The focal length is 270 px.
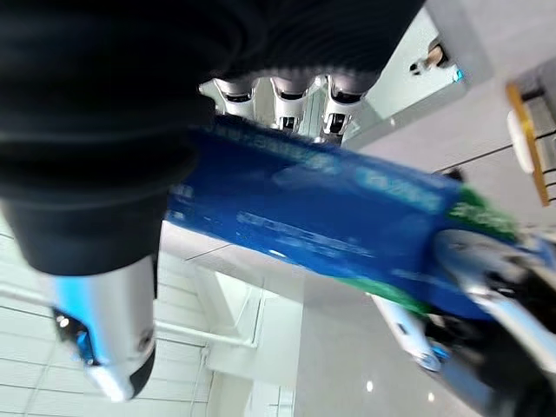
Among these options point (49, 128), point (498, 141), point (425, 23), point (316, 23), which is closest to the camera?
point (49, 128)

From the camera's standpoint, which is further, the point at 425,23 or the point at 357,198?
the point at 425,23

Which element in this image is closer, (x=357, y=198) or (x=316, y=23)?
(x=316, y=23)

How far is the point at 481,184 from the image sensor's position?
28.32 inches

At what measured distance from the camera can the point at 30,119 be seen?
1.77 inches

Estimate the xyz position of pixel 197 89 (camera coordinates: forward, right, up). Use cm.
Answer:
(6.3, -1.5, 3.0)

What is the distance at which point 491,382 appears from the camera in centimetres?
16.6

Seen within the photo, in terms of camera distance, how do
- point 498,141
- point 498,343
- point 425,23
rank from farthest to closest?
point 498,141 → point 425,23 → point 498,343

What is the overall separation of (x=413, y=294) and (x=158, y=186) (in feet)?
0.403

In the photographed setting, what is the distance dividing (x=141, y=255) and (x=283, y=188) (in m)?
0.075

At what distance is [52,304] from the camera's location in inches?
2.90

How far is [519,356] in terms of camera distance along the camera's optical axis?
0.526 ft

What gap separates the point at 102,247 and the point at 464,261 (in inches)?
5.30

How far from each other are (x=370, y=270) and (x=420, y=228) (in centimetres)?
3.0

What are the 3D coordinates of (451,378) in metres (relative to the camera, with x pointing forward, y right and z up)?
(0.184, 0.125, -0.104)

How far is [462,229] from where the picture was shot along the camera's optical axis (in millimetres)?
125

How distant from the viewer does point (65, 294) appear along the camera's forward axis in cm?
6.8

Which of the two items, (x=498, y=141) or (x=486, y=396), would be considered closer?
(x=486, y=396)

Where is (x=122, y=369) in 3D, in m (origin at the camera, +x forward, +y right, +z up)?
(0.100, -0.052, -0.053)

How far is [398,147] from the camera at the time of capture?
675 millimetres

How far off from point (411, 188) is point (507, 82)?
0.565 m

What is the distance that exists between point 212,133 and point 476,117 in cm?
66.1

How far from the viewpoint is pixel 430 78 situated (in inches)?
20.07
